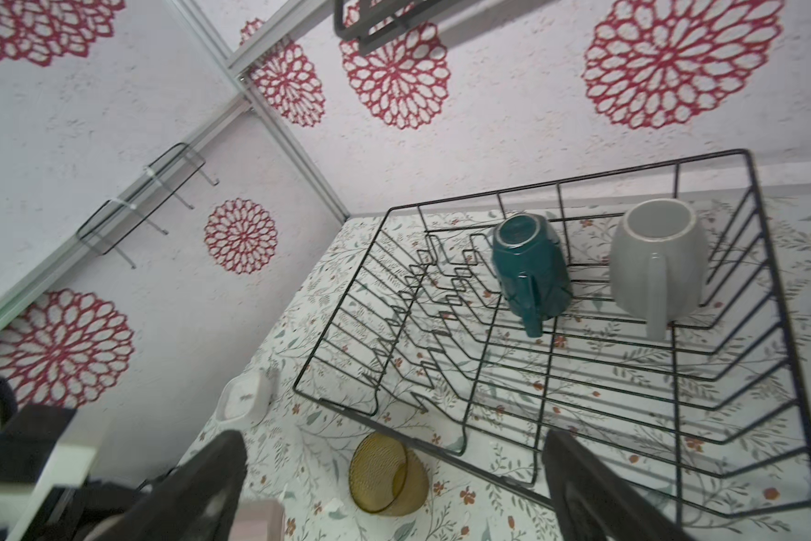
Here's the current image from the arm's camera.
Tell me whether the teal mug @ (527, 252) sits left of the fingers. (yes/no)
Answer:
no
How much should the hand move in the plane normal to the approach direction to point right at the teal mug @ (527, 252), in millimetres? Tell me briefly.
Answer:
Move 142 mm right and 46 mm down.
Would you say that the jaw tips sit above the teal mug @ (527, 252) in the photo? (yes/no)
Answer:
No.
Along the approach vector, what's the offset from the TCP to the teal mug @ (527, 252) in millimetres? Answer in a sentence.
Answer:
In the pointing direction, the distance still to close between the jaws and the teal mug @ (527, 252) is 253 mm.
